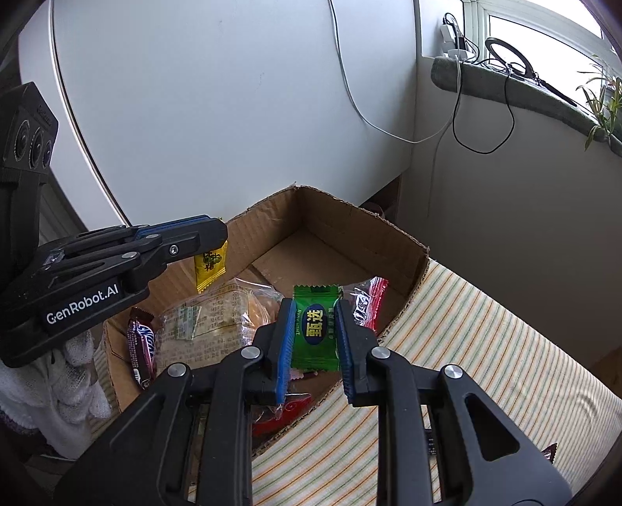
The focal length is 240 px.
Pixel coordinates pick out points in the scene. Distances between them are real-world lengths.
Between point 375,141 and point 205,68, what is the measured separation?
0.353 meters

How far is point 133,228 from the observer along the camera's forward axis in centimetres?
11.9

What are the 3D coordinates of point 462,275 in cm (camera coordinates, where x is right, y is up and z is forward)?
(45.9, -7.3, 62.9)

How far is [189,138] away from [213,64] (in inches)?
3.34

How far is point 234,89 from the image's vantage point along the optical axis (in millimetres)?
210

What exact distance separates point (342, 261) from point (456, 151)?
435 mm

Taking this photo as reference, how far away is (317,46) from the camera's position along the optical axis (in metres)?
0.236

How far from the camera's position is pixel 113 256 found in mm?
78

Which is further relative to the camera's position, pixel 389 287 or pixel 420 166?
pixel 420 166

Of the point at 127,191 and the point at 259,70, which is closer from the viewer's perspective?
the point at 127,191

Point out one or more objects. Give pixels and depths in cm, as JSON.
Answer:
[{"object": "green candy packet", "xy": [316, 327], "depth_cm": 11.7}, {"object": "white curved panel", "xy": [214, 95], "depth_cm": 19.9}, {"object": "red packet", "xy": [369, 298], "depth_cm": 16.7}, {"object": "open cardboard box", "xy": [394, 242], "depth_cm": 19.5}, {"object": "wrapped bread slice", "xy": [210, 323], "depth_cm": 15.9}, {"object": "striped table", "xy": [488, 351], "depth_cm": 16.2}]

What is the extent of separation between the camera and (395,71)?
0.358 m

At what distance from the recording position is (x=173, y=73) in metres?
0.154

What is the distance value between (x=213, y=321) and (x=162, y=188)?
156mm

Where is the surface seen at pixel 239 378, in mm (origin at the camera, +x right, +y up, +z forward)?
(-22, -39, 66)

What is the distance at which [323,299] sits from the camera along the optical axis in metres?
0.126

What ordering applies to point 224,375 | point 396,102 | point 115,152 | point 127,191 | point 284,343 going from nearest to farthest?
point 224,375, point 284,343, point 115,152, point 127,191, point 396,102

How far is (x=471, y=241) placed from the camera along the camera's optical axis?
0.545 metres
